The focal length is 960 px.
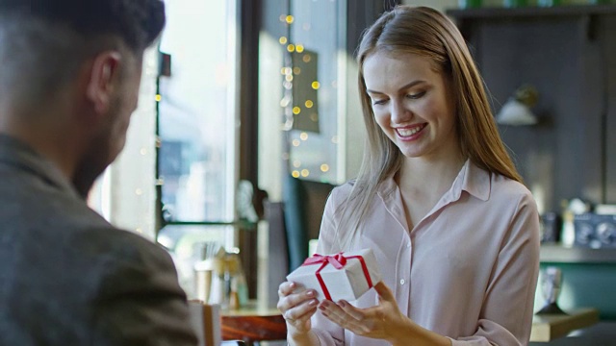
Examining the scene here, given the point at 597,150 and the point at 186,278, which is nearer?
the point at 186,278

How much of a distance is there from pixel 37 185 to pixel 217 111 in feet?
15.5

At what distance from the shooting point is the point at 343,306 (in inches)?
60.6

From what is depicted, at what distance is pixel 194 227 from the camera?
16.5 feet

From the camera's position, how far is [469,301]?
66.0 inches

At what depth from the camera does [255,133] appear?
562 centimetres

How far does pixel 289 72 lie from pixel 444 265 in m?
3.87

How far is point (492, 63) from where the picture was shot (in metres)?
6.68

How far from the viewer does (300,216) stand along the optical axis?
3.36m

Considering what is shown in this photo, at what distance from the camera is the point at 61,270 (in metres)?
0.62

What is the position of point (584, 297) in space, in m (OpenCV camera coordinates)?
(1.57, 0.71, 5.45)

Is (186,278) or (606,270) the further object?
(606,270)

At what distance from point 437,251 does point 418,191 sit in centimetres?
16

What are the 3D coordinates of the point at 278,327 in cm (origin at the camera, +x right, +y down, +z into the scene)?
(-11, 56, 350)

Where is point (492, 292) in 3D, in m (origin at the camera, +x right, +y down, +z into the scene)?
(0.32, 0.21, 1.67)

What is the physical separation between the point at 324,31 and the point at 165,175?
1498 millimetres

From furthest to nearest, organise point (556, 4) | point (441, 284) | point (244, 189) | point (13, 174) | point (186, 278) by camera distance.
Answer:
1. point (556, 4)
2. point (244, 189)
3. point (186, 278)
4. point (441, 284)
5. point (13, 174)

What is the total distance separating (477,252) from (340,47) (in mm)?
4133

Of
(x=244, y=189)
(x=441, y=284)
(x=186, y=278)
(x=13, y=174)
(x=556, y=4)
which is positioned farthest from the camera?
(x=556, y=4)

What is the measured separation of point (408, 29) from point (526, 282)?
1.62ft

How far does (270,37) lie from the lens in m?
5.55

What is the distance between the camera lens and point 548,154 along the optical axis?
21.6ft

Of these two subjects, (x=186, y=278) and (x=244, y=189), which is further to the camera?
(x=244, y=189)
